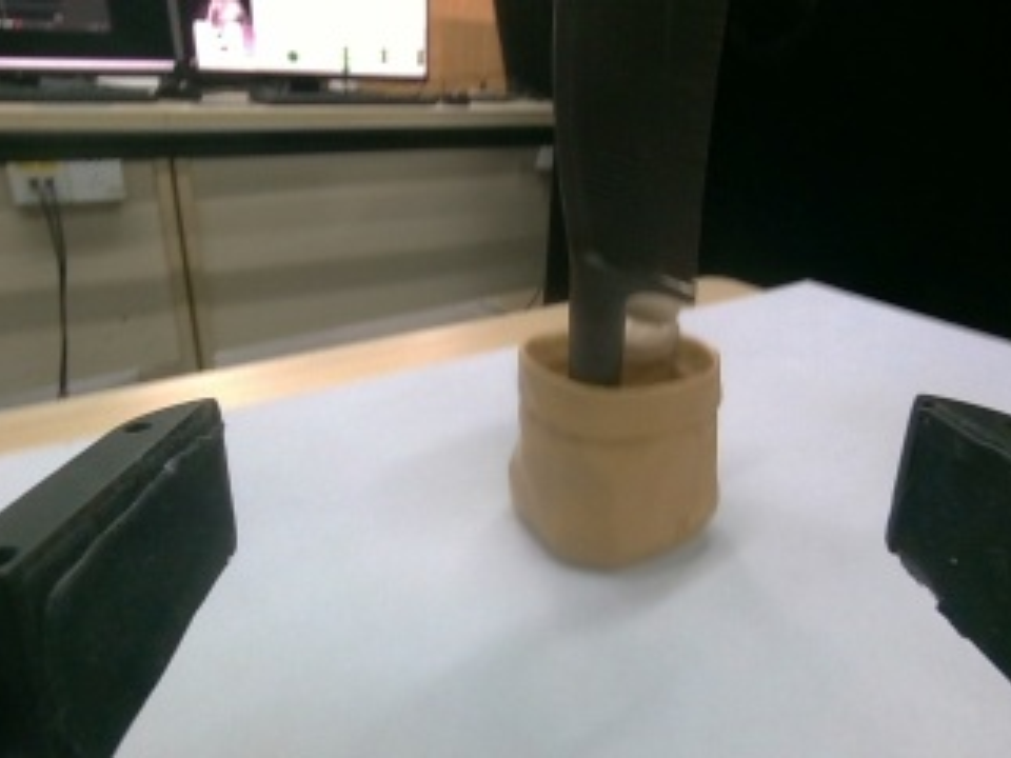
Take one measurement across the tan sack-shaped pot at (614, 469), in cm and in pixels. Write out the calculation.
True span ≈ 7.6 cm
Edges: (516, 450), (715, 455)
Span in pixels = √((715 − 516)² + (455 − 450)²) = 199 px
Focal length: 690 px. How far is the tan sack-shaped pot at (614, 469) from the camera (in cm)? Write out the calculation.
Depth = focal length × true span ÷ span in pixels = 690 × 7.6 ÷ 199 = 26.4 cm
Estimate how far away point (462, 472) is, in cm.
32.3
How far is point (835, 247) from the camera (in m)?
1.025
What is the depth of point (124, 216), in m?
1.274
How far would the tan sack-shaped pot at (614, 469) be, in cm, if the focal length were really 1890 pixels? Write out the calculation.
Depth = focal length × true span ÷ span in pixels = 1890 × 7.6 ÷ 199 = 72.2 cm
